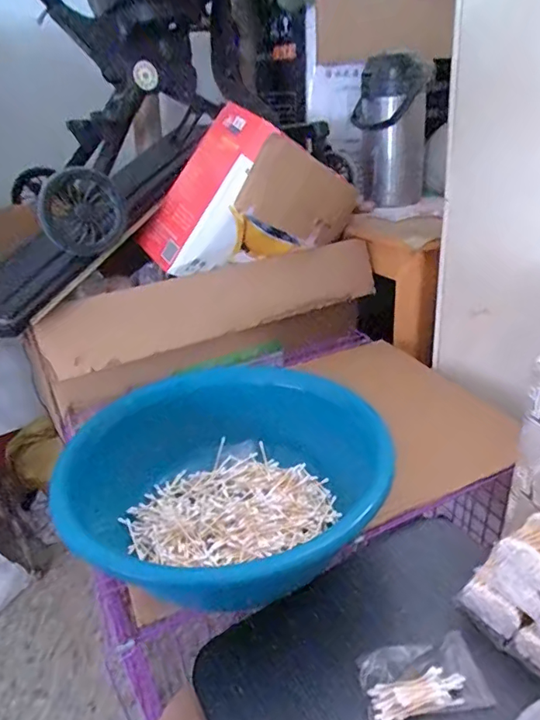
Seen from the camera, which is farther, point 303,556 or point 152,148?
point 152,148

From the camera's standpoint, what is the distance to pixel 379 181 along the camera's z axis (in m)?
1.346

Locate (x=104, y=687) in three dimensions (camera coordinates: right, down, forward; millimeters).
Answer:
(-324, 641, 987)

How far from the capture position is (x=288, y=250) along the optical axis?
1126mm

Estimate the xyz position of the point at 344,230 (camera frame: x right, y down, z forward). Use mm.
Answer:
(179, -310, 1223)

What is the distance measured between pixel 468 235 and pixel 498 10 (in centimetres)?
32.7

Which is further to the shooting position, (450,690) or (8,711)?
(8,711)

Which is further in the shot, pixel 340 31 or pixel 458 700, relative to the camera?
pixel 340 31

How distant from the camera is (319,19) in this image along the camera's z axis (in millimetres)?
1275

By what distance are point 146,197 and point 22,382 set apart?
650 mm

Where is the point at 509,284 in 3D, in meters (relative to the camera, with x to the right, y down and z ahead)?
(0.417, -0.132, 0.872)

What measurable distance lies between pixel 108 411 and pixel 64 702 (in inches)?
27.41

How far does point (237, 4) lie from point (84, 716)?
5.245 ft

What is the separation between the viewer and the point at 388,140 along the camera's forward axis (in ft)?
4.219

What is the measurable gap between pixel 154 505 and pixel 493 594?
0.446 m

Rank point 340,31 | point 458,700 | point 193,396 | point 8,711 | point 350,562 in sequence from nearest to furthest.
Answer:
point 458,700 → point 350,562 → point 193,396 → point 8,711 → point 340,31

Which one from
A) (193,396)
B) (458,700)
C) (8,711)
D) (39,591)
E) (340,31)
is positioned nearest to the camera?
(458,700)

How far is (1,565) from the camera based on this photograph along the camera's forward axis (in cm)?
124.0

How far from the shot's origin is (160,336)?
1080 mm

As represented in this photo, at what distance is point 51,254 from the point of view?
851 millimetres

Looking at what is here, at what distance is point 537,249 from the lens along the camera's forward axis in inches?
32.09

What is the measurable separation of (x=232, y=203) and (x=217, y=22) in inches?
19.02

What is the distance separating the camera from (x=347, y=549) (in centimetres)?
65.2
